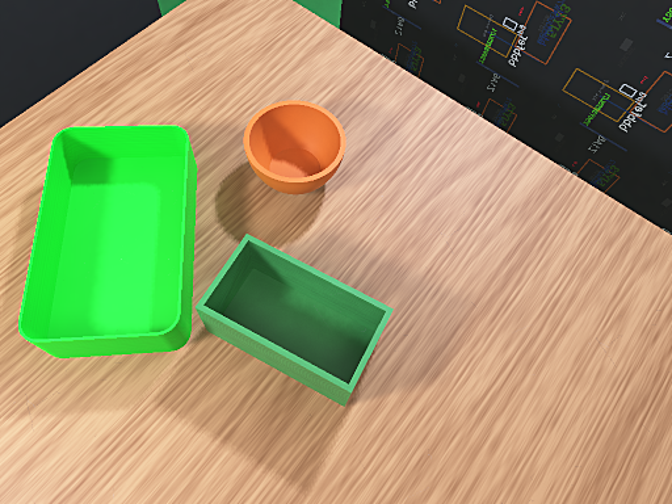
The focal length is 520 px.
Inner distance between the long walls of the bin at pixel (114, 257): 10.1 cm
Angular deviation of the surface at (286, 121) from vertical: 17 deg
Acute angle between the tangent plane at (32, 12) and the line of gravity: 0 deg
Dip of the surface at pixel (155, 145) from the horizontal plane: 90 deg
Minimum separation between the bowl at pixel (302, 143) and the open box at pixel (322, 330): 5.6 cm
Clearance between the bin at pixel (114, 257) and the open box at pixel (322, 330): 1.2 cm
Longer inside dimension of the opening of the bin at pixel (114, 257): 17.3 cm
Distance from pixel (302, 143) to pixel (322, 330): 17.3 cm
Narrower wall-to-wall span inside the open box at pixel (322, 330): 5.6 cm
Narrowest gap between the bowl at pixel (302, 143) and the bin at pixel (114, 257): 4.4 cm
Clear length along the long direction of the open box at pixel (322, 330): 10.9 cm
